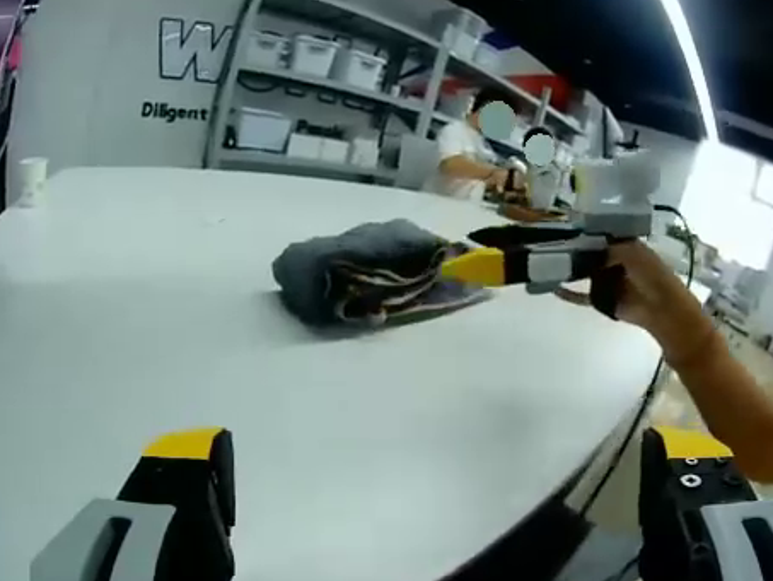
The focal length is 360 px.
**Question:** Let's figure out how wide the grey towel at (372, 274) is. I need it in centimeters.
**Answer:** 9.9 centimeters

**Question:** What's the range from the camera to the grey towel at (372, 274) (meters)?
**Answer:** 0.343 meters

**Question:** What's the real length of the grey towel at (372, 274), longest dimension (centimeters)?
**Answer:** 18.1 centimeters

